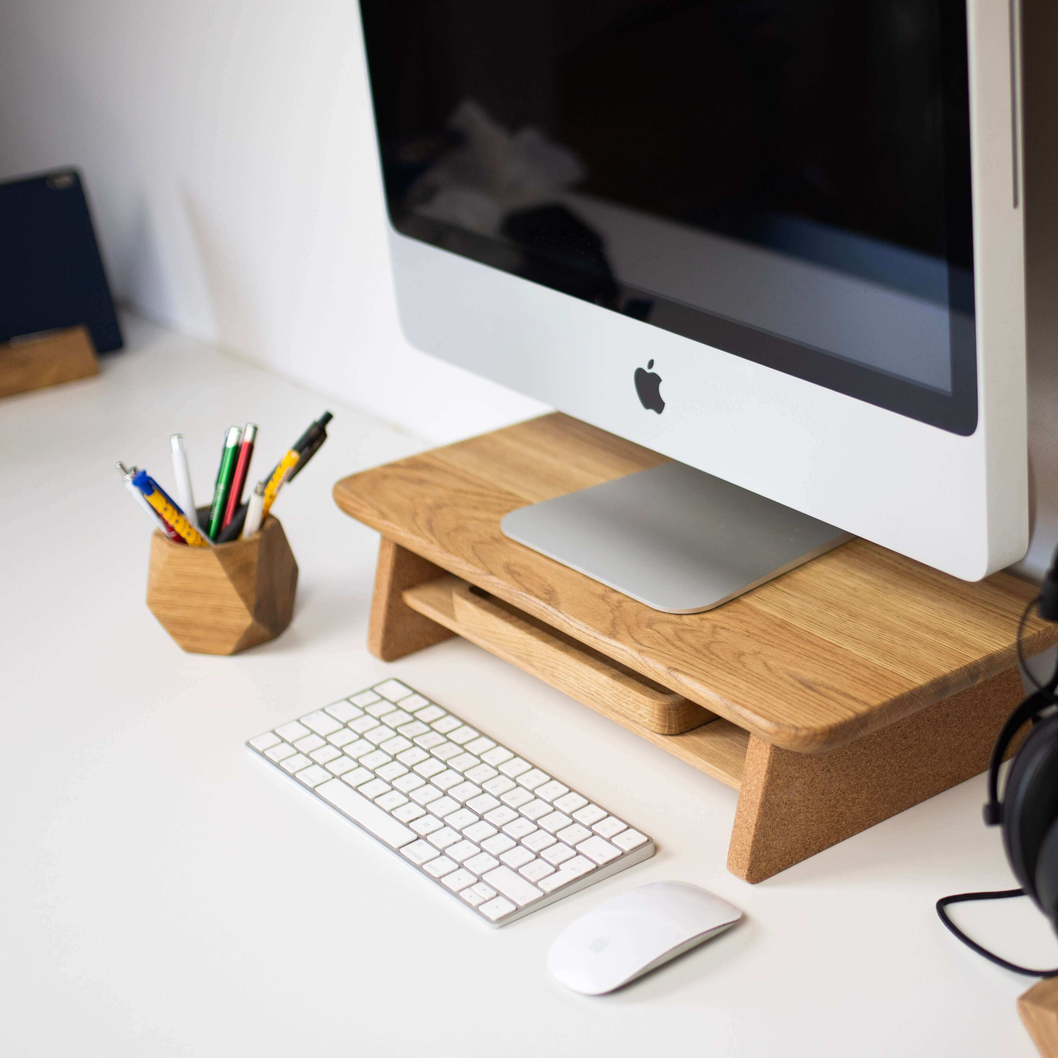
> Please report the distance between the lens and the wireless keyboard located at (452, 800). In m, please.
1.237 m
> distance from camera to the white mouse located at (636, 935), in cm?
110.0 cm
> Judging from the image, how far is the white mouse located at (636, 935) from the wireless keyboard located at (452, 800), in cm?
18.5 cm
